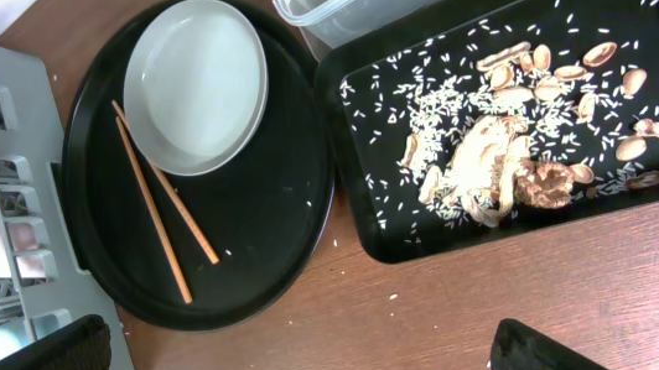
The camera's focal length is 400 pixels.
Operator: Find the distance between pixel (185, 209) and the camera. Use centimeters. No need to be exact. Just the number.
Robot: 43
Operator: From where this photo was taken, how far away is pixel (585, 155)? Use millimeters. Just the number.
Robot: 316
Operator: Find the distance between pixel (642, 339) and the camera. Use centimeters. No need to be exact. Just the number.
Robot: 30
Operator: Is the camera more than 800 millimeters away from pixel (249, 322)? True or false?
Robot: false
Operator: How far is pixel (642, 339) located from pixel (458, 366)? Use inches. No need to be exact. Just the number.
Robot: 5
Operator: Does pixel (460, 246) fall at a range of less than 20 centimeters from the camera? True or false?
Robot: false
